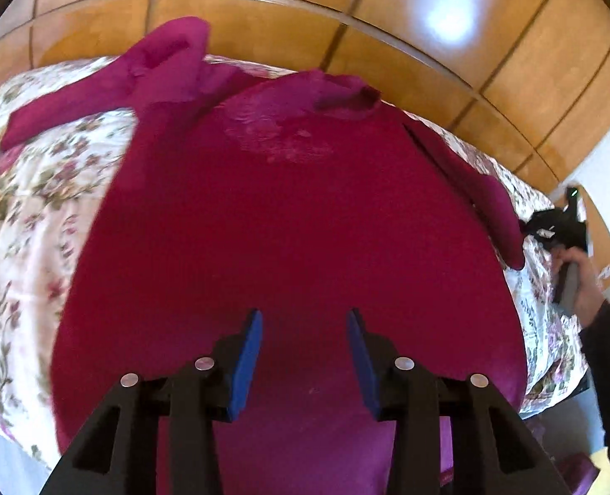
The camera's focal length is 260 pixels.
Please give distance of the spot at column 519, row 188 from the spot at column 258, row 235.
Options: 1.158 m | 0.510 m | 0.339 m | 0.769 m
0.769 m

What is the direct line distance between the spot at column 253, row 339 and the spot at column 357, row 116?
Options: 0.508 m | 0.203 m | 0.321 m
0.321 m

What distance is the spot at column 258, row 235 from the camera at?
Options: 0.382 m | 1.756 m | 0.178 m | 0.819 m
0.178 m

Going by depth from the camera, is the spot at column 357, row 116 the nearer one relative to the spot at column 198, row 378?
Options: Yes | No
No

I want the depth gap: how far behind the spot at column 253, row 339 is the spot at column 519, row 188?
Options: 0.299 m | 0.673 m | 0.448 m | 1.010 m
0.448 m

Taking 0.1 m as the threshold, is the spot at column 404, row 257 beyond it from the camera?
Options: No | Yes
Yes

